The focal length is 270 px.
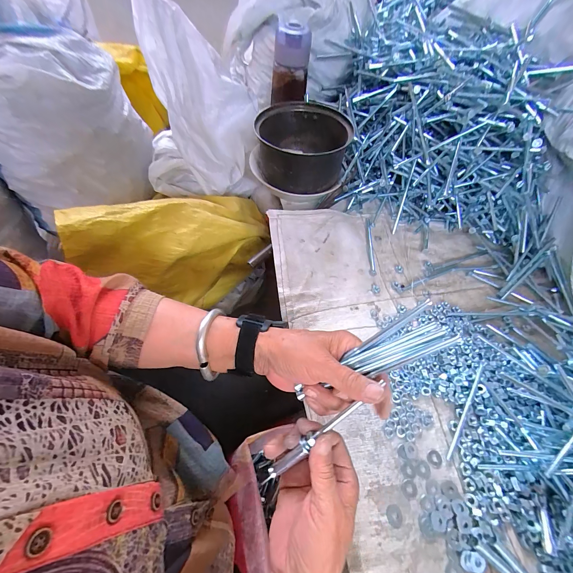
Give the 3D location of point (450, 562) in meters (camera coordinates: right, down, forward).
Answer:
(0.175, 0.296, 0.292)

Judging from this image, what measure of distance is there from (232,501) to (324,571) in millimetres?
220

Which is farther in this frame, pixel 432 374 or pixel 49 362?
pixel 432 374

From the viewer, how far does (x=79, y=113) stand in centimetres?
39.7

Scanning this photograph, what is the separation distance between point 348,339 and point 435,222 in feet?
1.326

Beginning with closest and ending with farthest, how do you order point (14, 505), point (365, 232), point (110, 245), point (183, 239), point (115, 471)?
point (14, 505) → point (115, 471) → point (110, 245) → point (183, 239) → point (365, 232)

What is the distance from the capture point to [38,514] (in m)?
0.159

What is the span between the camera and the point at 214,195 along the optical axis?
0.563 meters

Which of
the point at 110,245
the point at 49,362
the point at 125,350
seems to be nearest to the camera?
the point at 49,362

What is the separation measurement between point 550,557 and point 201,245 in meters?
0.586

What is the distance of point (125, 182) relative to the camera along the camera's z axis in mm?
494

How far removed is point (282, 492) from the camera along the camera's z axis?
10.54 inches

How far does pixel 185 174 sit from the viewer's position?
1.745 feet

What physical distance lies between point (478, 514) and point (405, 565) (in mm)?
99

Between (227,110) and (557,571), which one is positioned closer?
(557,571)

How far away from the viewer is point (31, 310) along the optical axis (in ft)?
0.742

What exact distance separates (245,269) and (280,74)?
35.9 cm

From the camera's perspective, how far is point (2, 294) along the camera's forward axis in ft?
0.686

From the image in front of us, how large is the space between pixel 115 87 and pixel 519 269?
2.426 ft

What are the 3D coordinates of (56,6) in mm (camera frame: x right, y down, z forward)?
(-610, -742, 724)

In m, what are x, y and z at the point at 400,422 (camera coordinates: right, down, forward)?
(0.151, 0.180, 0.359)

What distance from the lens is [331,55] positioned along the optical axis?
510mm

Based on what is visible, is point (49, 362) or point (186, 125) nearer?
point (49, 362)
